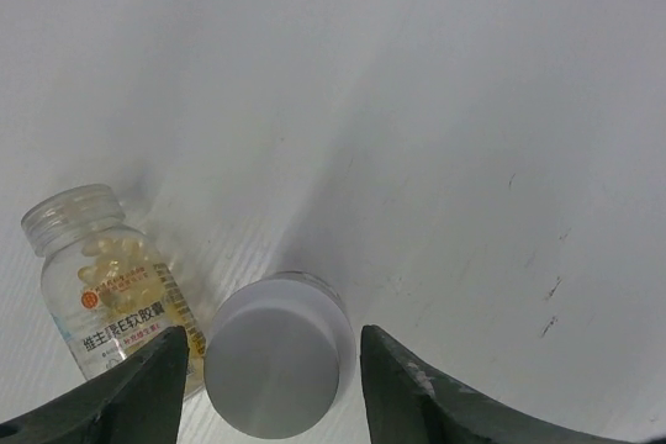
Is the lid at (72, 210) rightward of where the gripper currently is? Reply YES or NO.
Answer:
NO
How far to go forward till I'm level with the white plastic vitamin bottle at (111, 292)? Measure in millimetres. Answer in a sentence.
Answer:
It's 31 millimetres.
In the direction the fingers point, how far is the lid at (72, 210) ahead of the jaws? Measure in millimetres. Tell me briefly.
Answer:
Around 60 millimetres forward.
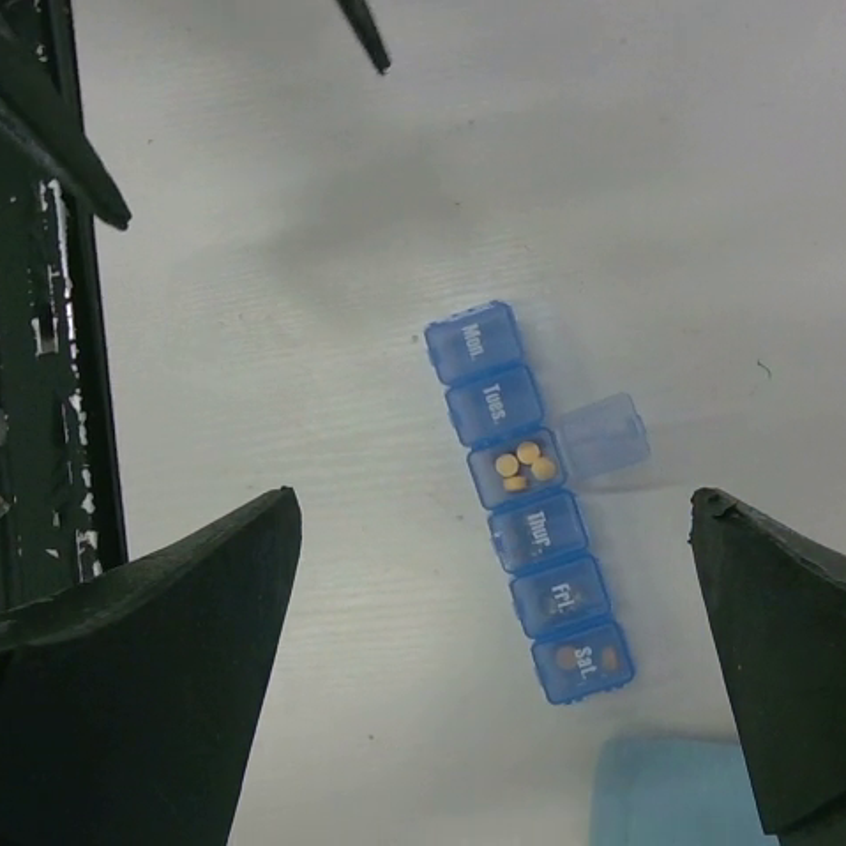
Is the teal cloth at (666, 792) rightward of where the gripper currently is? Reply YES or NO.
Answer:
YES
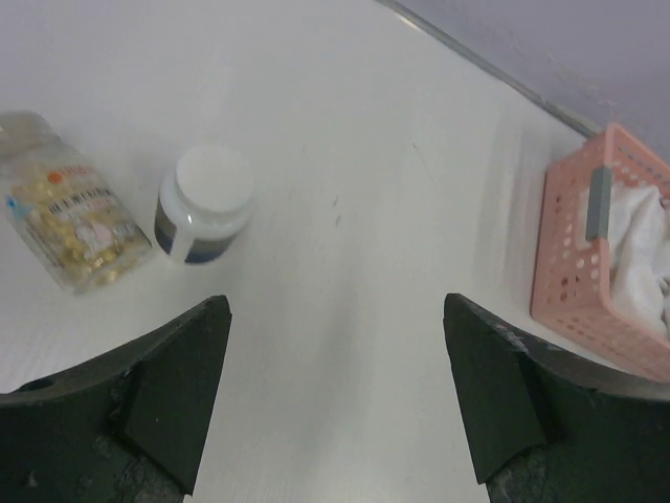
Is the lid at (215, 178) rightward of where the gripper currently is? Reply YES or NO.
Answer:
NO
